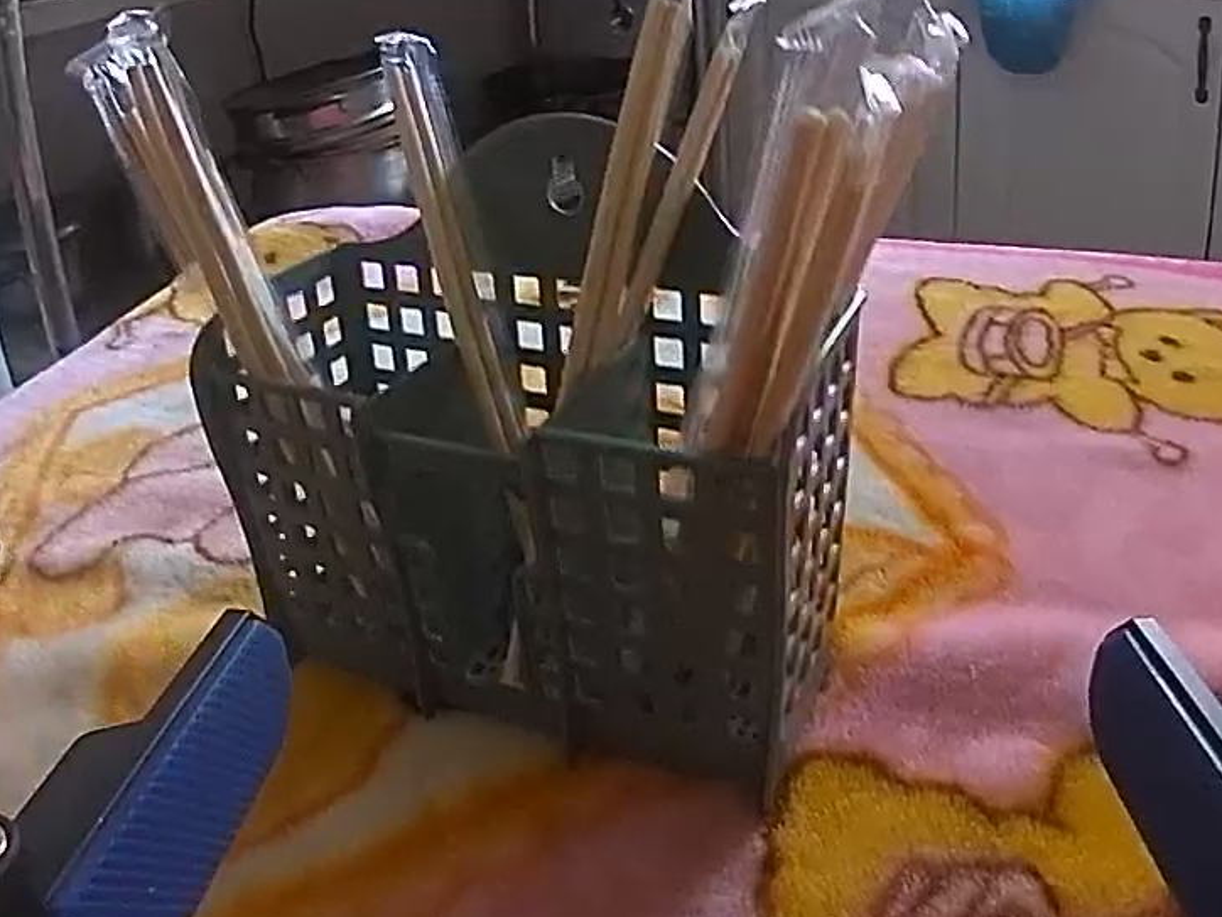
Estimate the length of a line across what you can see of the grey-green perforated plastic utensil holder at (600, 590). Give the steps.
True size ≈ 17.4 cm
Opposite edges: (461, 706), (608, 126)
Size in pixels = √((608 − 461)² + (706 − 126)²) = 598 px
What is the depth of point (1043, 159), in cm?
150.0
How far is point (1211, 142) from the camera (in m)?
1.359
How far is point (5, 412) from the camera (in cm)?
49.7
